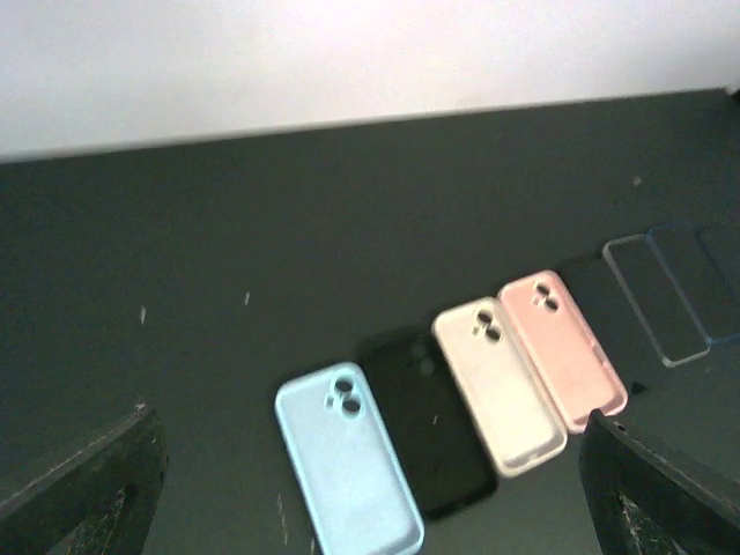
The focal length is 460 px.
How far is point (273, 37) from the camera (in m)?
0.390
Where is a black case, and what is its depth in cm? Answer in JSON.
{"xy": [448, 467], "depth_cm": 37.4}
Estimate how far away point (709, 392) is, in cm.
47.1
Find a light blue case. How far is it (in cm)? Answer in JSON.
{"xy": [359, 497], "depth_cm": 35.1}
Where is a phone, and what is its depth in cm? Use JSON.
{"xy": [523, 433], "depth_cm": 40.1}
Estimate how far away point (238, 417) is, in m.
0.359
